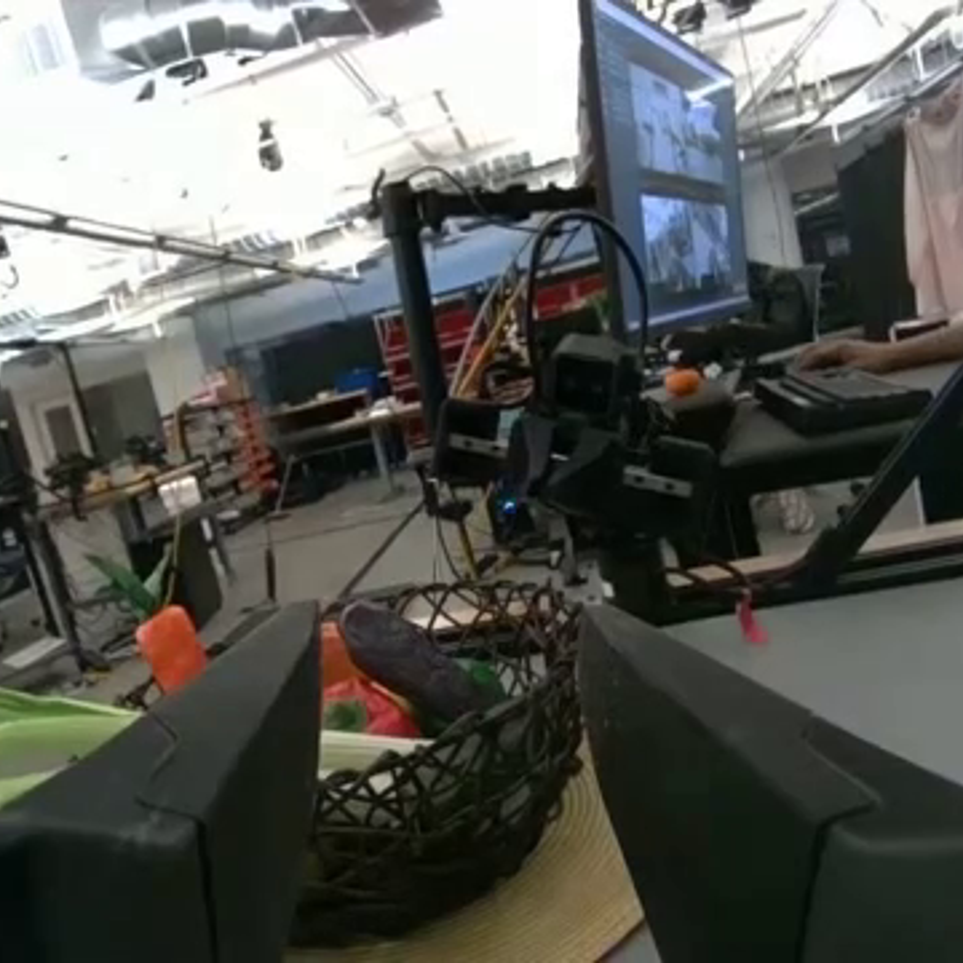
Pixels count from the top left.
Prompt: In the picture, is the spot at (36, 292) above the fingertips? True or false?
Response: True

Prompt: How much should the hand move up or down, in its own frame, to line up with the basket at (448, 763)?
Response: Down: 19.0 cm

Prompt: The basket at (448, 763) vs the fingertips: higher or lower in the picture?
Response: Lower

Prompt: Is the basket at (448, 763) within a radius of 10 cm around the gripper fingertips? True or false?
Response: False

